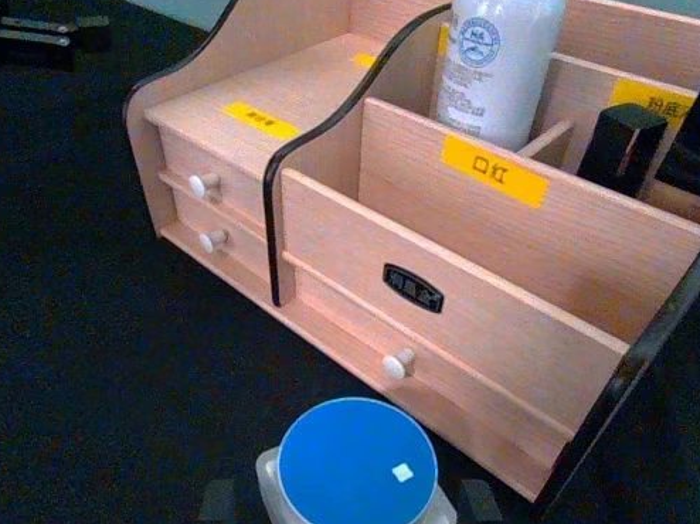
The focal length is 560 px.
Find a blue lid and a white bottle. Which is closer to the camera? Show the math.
Blue lid: at (357, 466), depth ≈ 18.6 cm
White bottle: at (505, 24), depth ≈ 21.5 cm
Compare the depths: 18.6 < 21.5
Answer: blue lid
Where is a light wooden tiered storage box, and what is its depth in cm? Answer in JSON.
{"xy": [559, 279], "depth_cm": 24.3}
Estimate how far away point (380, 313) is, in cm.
25.2
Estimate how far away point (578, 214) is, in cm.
22.1
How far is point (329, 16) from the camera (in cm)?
37.2
